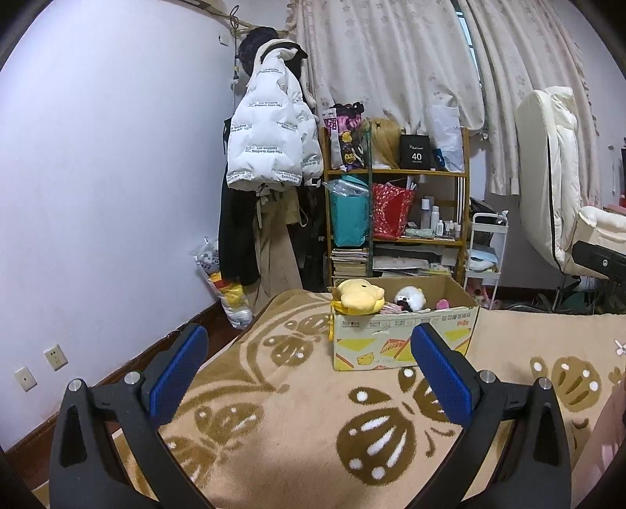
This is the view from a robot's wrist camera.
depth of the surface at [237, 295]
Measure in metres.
1.161 m
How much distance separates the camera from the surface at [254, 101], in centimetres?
81.1 cm
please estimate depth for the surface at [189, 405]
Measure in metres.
0.301 m
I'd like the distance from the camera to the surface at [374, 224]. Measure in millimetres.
1103 mm
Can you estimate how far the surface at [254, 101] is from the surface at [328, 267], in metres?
0.862 m
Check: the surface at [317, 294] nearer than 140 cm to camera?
yep
